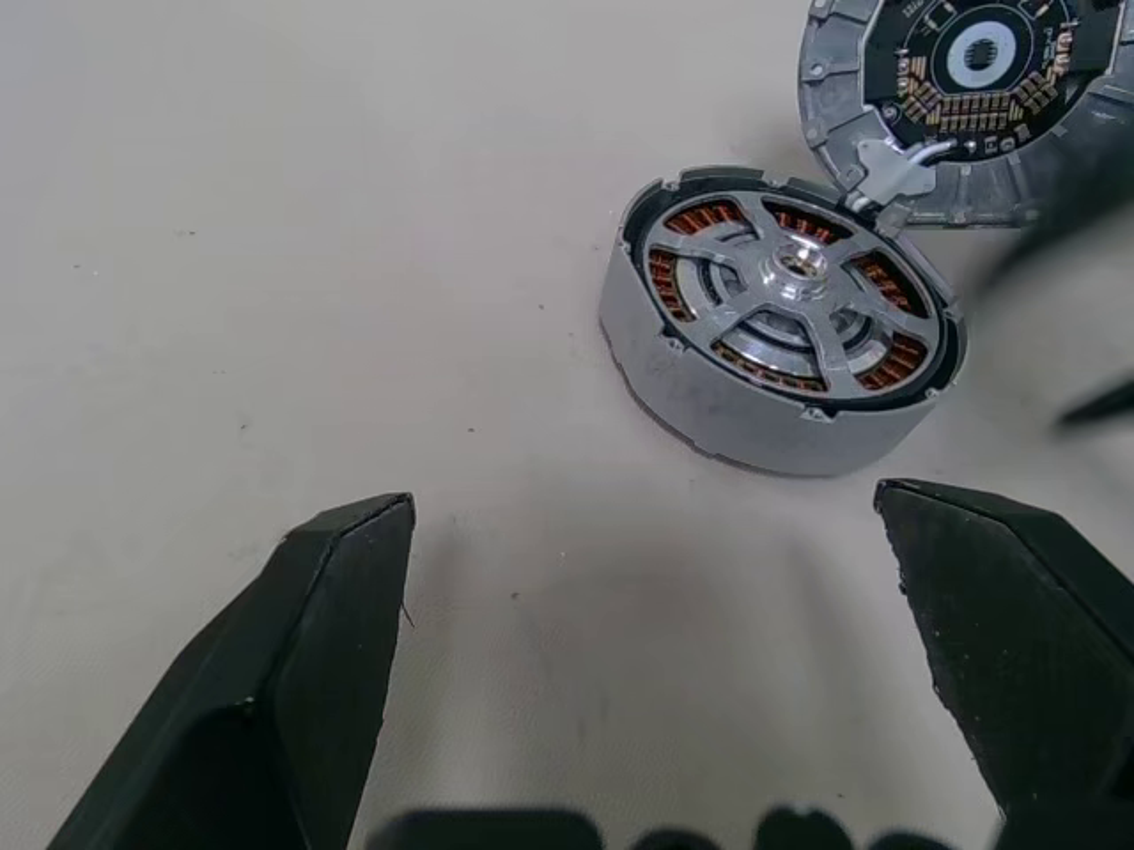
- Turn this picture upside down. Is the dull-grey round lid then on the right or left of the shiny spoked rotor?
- left
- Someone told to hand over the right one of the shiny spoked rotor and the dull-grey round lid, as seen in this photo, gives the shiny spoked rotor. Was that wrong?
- yes
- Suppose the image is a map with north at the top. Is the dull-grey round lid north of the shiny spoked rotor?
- yes
